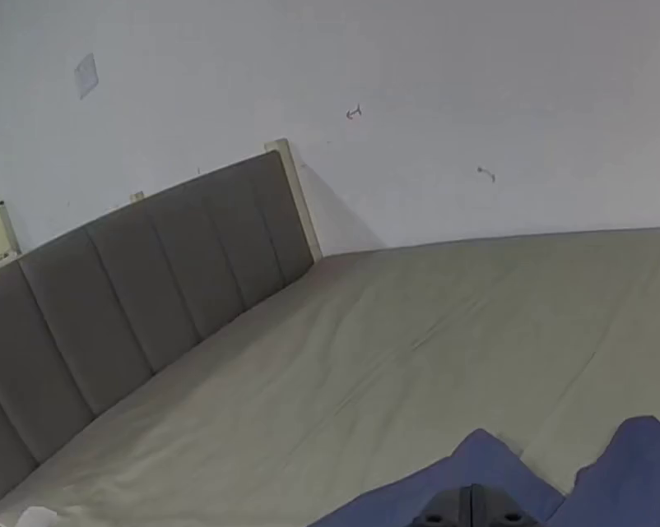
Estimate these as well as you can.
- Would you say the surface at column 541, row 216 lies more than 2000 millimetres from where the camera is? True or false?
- False.
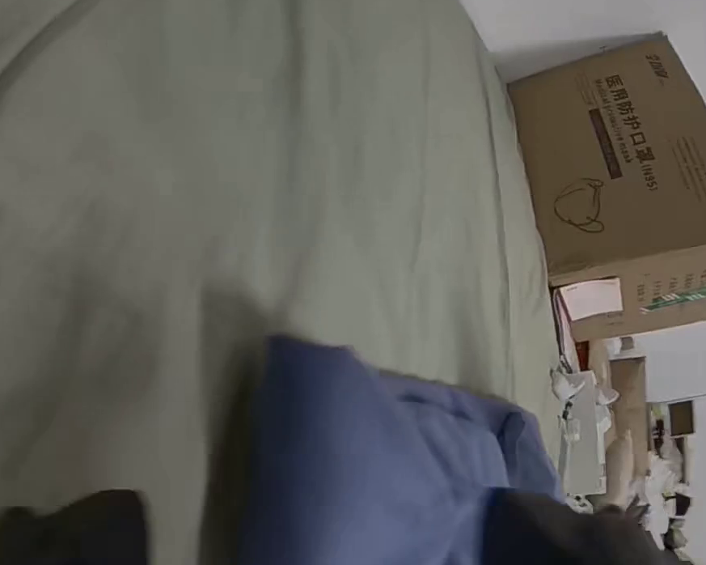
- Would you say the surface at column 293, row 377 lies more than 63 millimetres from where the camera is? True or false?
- True.
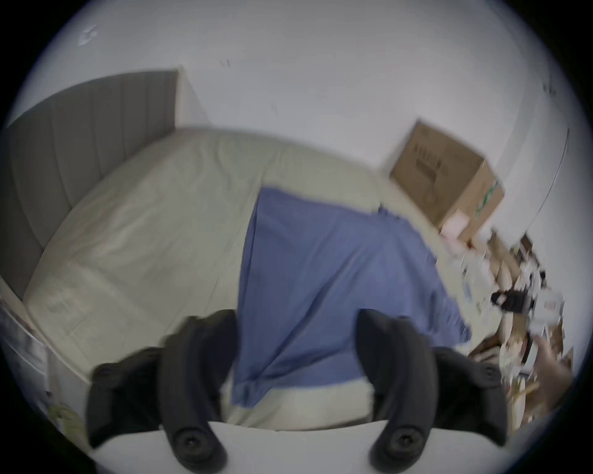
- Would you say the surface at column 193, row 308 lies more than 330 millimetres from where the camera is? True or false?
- False.
